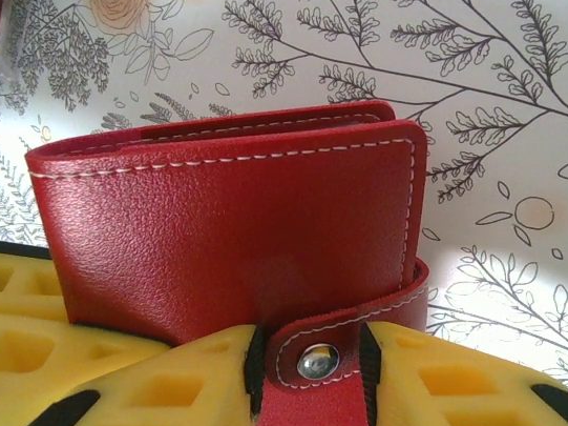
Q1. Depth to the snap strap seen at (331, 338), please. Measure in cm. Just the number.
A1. 9

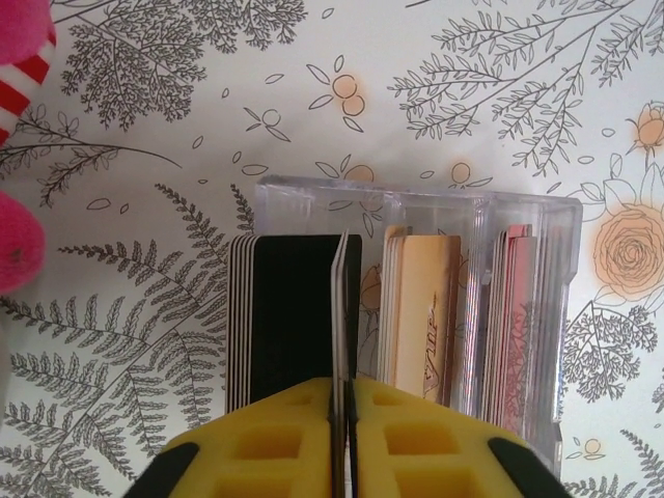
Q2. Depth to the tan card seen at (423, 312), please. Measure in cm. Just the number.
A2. 12

